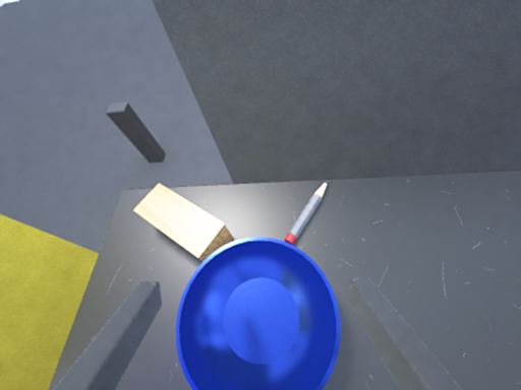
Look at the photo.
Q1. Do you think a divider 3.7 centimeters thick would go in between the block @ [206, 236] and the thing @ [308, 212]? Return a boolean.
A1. true

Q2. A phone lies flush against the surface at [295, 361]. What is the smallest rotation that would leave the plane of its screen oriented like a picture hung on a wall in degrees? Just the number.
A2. 51

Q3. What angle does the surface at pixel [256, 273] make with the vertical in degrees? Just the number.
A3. 58

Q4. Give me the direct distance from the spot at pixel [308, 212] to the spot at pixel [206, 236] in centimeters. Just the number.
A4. 11.1

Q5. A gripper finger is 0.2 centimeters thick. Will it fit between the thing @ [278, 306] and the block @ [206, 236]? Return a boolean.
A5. true

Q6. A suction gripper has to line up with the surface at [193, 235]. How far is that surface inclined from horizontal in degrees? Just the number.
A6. 0

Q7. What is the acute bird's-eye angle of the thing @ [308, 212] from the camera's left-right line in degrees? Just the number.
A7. 55

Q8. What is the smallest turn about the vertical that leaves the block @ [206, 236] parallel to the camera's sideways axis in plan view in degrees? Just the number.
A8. 34

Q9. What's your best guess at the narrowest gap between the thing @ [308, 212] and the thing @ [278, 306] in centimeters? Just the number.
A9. 2.1

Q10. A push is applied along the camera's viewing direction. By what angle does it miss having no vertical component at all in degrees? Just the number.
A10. 59

